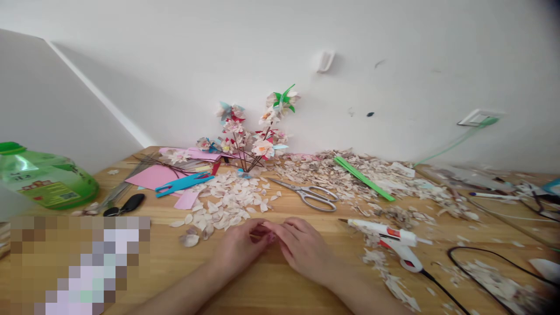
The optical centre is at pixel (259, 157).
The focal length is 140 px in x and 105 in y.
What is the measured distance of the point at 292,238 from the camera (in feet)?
0.714

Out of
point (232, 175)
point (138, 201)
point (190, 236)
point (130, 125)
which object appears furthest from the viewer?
point (130, 125)

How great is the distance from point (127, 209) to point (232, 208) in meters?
0.240

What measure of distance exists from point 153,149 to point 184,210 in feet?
1.419

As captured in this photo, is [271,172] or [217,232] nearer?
[217,232]

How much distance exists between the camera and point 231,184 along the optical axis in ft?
1.409

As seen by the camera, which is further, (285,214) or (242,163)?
(242,163)

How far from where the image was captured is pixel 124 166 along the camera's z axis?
1.552ft

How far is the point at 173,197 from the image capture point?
36.9 cm

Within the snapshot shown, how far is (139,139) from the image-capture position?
59.3 cm

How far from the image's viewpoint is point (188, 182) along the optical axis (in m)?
0.406

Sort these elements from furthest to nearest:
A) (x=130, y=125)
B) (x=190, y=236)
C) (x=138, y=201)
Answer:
(x=130, y=125)
(x=138, y=201)
(x=190, y=236)

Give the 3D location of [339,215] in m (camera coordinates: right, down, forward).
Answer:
(0.208, 0.199, 0.361)

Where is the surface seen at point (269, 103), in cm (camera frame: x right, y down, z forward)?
(3.1, -23.3, 45.2)

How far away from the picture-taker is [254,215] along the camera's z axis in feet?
1.107

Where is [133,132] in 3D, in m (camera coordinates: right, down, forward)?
(-0.521, -0.137, 0.573)

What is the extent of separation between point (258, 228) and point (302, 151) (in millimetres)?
468

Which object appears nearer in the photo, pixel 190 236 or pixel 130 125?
pixel 190 236

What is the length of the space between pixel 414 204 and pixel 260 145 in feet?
1.699

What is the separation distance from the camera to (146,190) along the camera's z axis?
15.30 inches

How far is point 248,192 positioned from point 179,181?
0.205 meters

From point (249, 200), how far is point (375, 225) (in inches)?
10.91

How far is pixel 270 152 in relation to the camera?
0.417 m
